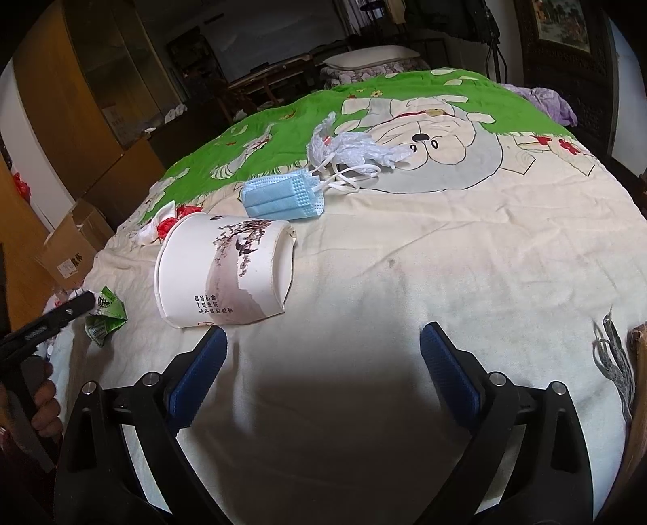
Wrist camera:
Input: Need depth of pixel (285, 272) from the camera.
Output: around 15.0 cm
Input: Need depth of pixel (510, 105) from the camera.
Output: around 23.7 cm
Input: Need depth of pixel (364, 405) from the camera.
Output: around 9.4 cm
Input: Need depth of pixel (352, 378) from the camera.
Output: around 10.4 cm
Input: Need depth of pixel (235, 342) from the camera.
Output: around 13.7 cm
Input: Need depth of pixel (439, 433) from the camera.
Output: around 7.4 cm
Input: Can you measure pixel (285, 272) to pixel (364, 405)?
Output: around 8.9 cm
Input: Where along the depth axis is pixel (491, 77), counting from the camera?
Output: around 100.2 cm
